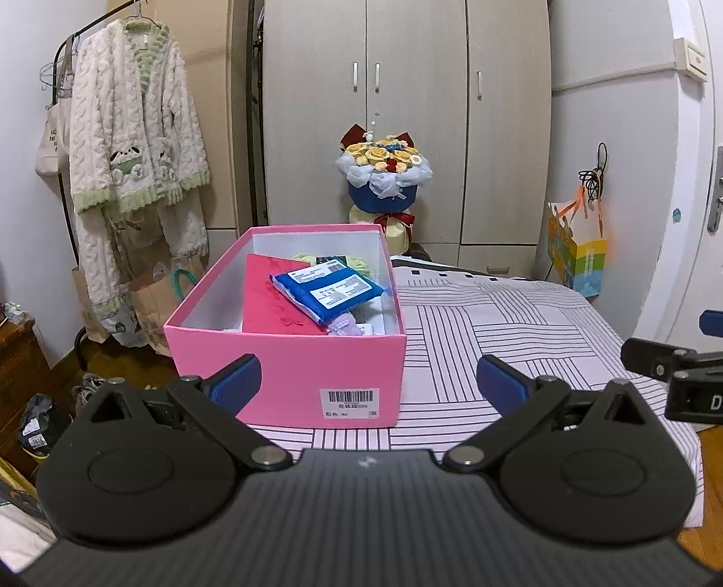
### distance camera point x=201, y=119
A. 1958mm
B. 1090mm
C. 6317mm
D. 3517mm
B

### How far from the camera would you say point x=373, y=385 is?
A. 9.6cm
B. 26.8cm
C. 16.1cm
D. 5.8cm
B

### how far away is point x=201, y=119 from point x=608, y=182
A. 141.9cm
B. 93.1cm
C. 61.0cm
A

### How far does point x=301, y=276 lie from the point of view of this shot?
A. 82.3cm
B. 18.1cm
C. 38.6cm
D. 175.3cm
C

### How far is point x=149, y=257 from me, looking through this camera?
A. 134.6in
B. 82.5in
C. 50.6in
C

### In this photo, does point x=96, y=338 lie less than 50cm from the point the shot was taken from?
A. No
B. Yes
A

